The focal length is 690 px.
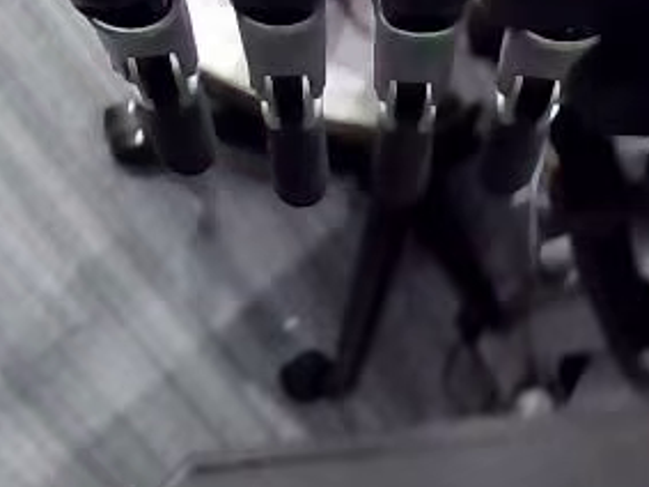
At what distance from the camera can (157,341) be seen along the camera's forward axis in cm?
70.4

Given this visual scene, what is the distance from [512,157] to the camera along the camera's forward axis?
0.511ft

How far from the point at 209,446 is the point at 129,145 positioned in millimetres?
305

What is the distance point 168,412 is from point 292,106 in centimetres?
57.9

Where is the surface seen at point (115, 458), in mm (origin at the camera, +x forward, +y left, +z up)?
(655, 185, -195)

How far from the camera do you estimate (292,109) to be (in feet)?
0.541

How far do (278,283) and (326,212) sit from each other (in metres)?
0.119

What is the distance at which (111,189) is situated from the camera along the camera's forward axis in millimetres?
719

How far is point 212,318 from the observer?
741 mm

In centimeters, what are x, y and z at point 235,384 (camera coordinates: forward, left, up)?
(73.8, 9.1, -14.8)

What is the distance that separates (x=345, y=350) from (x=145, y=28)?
624 millimetres

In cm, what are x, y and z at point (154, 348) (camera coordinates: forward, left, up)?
(70.0, 16.1, -10.2)

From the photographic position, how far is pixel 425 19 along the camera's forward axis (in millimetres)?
124

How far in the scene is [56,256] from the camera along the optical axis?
675mm

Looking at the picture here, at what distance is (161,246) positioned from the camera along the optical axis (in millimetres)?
733

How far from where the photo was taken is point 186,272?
74.0cm
